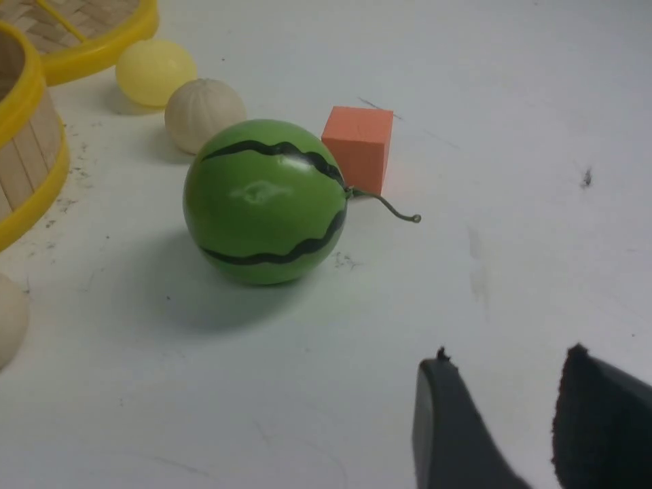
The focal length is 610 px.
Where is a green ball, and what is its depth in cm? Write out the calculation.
Location: (265, 192)
Endpoints: (219, 132), (311, 269)
Apparent size = sqrt((311 - 219)**2 + (269 - 132)**2) = 165 px
Real size ~ 7.1 cm
Depth = focal length * real size / apparent size = 610 * 7.1 / 165 = 26.2 cm
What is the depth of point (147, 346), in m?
0.276
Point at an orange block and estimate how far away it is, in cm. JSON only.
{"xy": [356, 138], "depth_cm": 31.7}
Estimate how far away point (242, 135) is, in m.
0.259
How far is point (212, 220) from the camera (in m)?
0.257
